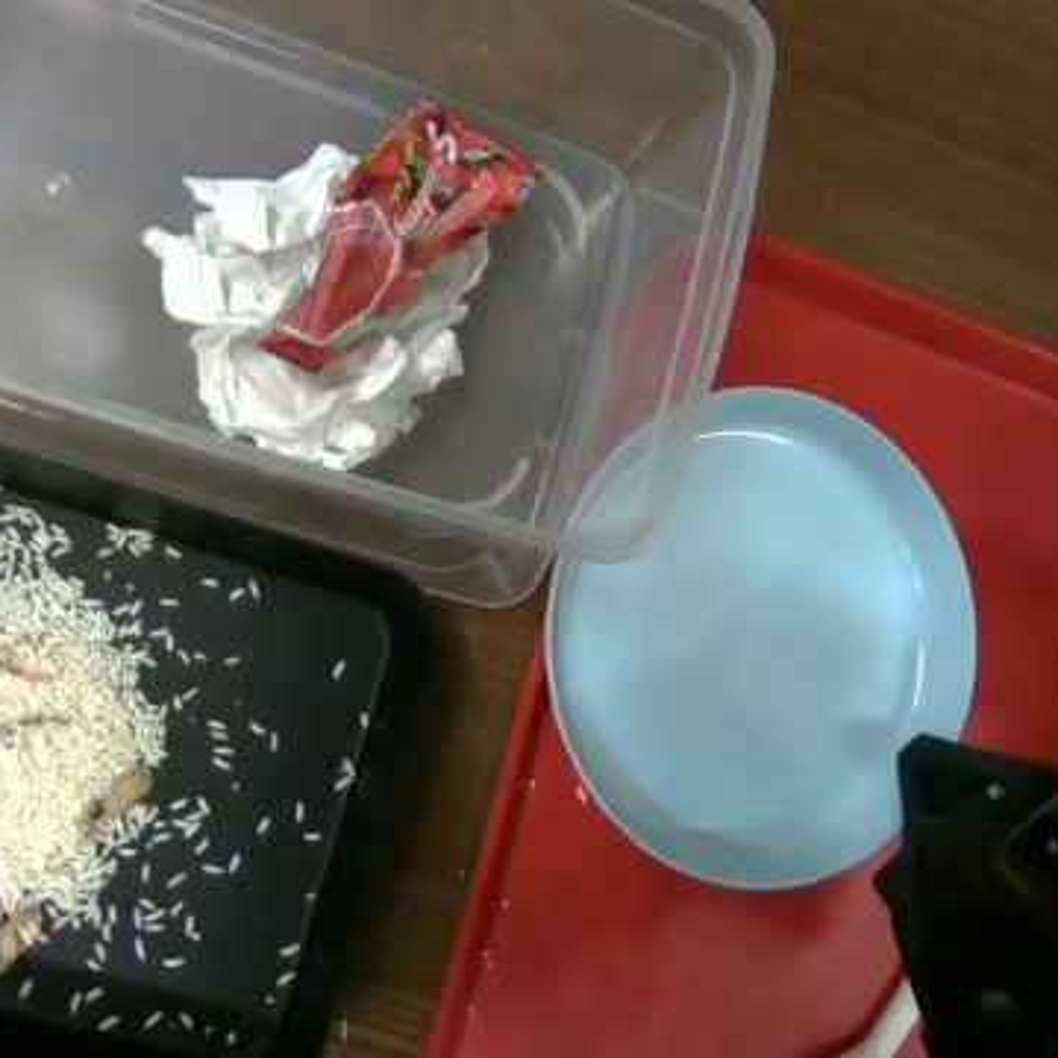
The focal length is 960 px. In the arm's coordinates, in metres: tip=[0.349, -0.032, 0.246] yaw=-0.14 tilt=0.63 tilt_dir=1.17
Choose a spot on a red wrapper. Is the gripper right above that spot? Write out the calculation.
Red wrapper: at (436, 186)
Going straight down, the gripper lands at: (303, 728)
Error right in the picture ≈ 0.041 m
Error up in the picture ≈ 0.198 m
Picture right, in the arm's axes = (cos(yaw), sin(yaw)) = (cos(-0.14), sin(-0.14)) = (0.990, -0.140)
Picture up, in the arm's axes = (-sin(yaw), cos(yaw)) = (0.140, 0.990)
Move = error right × picture right + error up × picture up = 0.041 × (0.990, -0.140) + 0.198 × (0.140, 0.990) = (0.068, 0.190) m
Goal = tip + move = (0.349, -0.032) + (0.068, 0.190) = (0.417, 0.158) m
Length of the move = √(0.068² + 0.190²) = 0.202 m
Lined up (within 0.02 m)? 0.202 ≥ 0.02, so no
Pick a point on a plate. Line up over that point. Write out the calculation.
Plate: at (765, 648)
Going straight down, the gripper lands at: (303, 728)
Error right in the picture ≈ 0.180 m
Error up in the picture ≈ 0.031 m
Picture right, in the arm's axes = (cos(yaw), sin(yaw)) = (cos(-0.14), sin(-0.14)) = (0.990, -0.140)
Picture up, in the arm's axes = (-sin(yaw), cos(yaw)) = (0.140, 0.990)
Move = error right × picture right + error up × picture up = 0.180 × (0.990, -0.140) + 0.031 × (0.140, 0.990) = (0.183, 0.005) m
Goal = tip + move = (0.349, -0.032) + (0.183, 0.005) = (0.532, -0.027) m
Length of the move = √(0.183² + 0.005²) = 0.183 m
Lined up before the move (within 0.02 m)? 0.183 ≥ 0.02, so no
